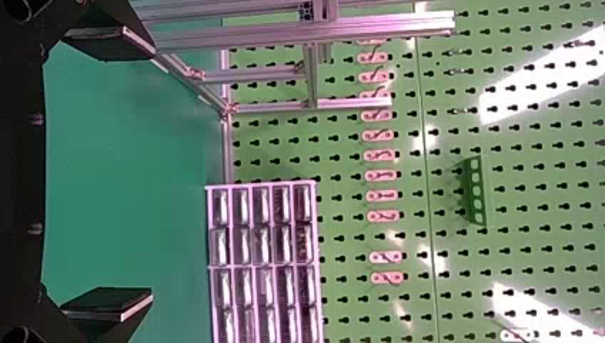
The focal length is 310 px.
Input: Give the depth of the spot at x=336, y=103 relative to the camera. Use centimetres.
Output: 75.5cm
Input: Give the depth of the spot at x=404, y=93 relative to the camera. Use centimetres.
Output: 76.9cm
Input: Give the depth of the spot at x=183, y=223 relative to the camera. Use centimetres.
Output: 52.6cm
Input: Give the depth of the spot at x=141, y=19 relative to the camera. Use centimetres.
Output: 37.6cm
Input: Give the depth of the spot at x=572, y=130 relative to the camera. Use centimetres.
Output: 74.3cm
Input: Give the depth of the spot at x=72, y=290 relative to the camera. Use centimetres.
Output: 28.5cm
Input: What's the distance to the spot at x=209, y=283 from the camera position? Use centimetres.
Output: 61.6cm
